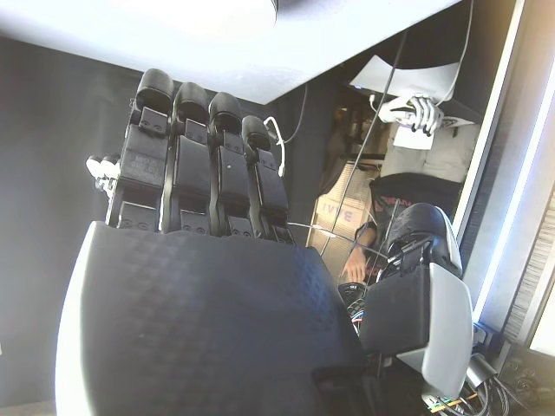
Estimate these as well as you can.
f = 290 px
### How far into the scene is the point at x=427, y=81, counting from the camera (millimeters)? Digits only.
848

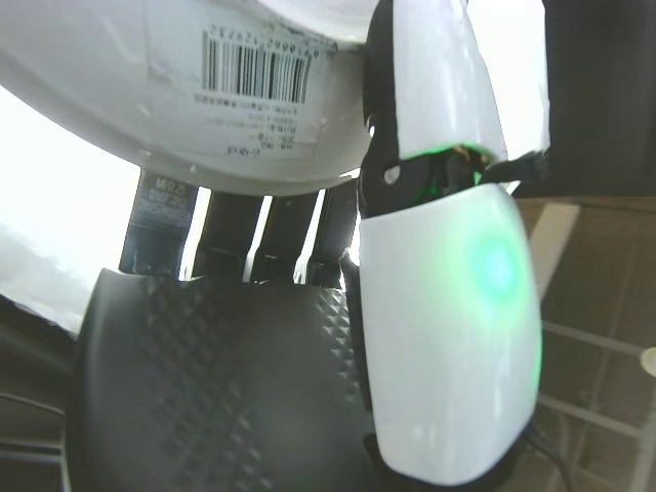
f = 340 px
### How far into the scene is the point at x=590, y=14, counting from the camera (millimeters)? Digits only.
614

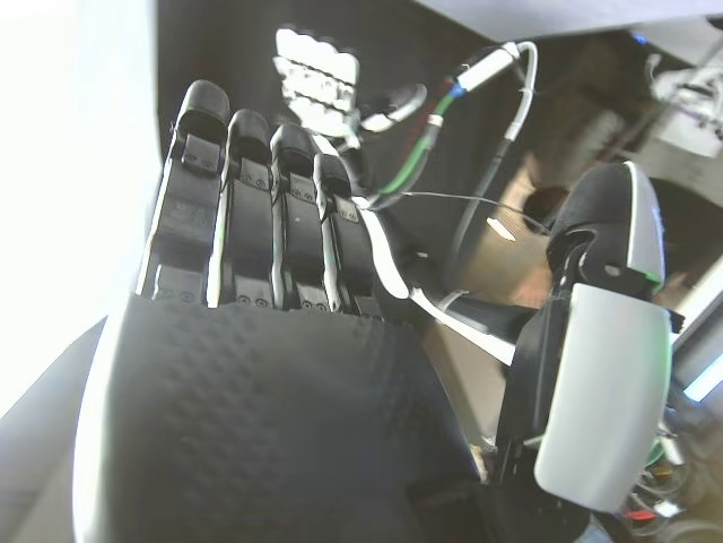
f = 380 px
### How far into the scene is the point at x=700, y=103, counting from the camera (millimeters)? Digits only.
817

